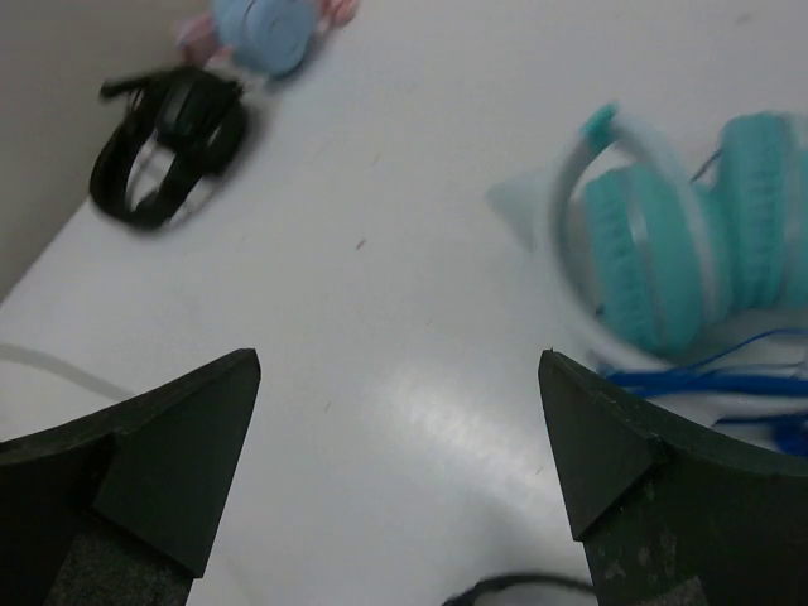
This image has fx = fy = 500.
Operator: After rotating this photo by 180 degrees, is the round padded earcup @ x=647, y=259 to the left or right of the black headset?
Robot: left
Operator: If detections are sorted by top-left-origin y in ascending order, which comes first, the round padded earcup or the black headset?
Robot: the black headset
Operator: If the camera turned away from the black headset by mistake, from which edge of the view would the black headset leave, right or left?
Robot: left
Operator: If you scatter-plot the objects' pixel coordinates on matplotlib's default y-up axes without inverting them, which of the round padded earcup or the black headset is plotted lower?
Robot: the black headset
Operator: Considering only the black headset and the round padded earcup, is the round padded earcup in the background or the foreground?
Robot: the foreground
